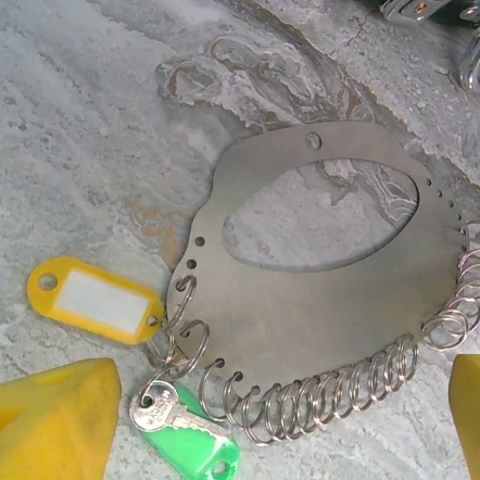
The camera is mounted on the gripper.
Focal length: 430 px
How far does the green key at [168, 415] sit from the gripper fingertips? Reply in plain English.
The gap is 89 mm.
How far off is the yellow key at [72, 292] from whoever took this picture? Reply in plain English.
It's 153 mm away.
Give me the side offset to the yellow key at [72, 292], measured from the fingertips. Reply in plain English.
Roughly 76 mm to the left for the yellow key at [72, 292].
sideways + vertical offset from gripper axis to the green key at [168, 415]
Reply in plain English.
The sideways and vertical offset from the gripper's axis to the green key at [168, 415] is 43 mm to the left and 65 mm down.
